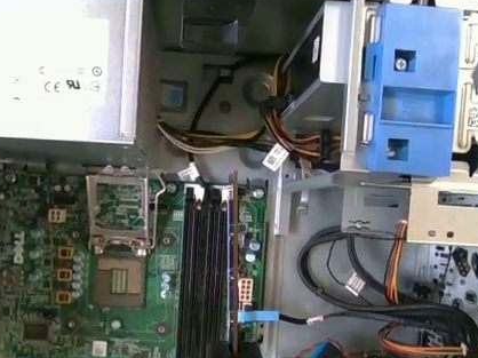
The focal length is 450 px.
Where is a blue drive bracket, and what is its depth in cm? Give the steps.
Position in the image: (407, 87)
Opposite edges: (402, 173), (415, 4)
Apparent size = sqrt((415 - 402)^2 + (173 - 4)^2) = 169 px
True size ≈ 8.2 cm
Depth = focal length * true size / apparent size = 450 * 8.2 / 169 = 21.8 cm
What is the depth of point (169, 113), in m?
0.38
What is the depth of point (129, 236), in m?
0.37
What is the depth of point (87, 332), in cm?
38.0
